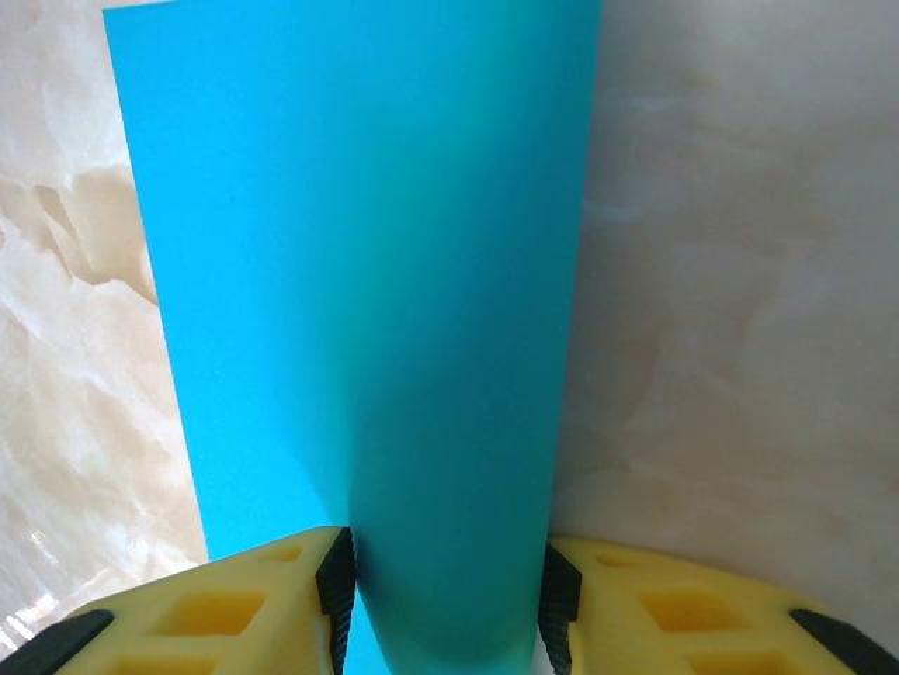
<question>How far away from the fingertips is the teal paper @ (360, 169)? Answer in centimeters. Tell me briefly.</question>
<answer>The teal paper @ (360, 169) sits 6.3 cm from the gripper's fingertips.</answer>
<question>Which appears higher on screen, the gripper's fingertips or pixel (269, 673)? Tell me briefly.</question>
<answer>In the image, the gripper's fingertips appear higher than pixel (269, 673).</answer>
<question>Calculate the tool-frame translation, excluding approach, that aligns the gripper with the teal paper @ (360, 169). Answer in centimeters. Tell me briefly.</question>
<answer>Move the gripper 1.3 cm left and 6.1 cm up.</answer>
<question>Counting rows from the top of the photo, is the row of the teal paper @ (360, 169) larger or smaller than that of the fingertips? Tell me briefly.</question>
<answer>The row number is smaller for the teal paper @ (360, 169).</answer>
